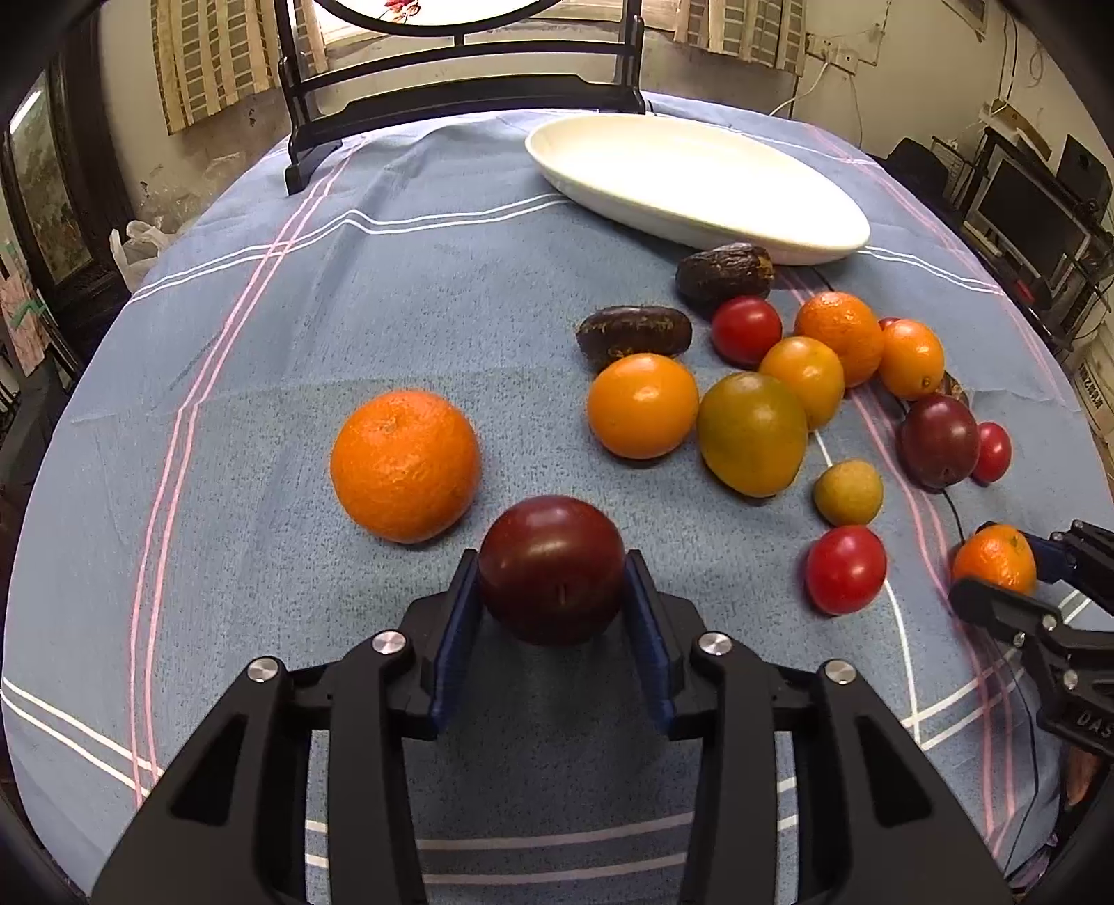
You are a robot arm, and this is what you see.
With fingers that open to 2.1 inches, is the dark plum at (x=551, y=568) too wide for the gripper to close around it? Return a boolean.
False
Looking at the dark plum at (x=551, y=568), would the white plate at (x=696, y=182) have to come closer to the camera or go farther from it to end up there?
Closer
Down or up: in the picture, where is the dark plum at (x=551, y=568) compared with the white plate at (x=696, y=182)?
Down
